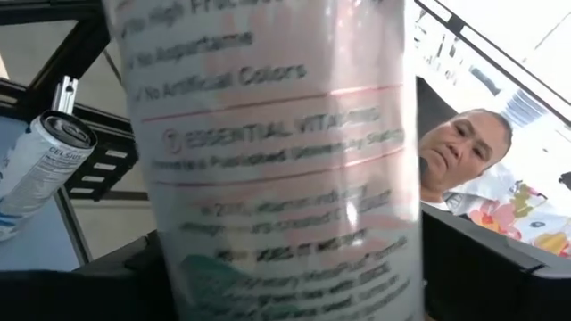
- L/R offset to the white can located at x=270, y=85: Left: 1.3 cm
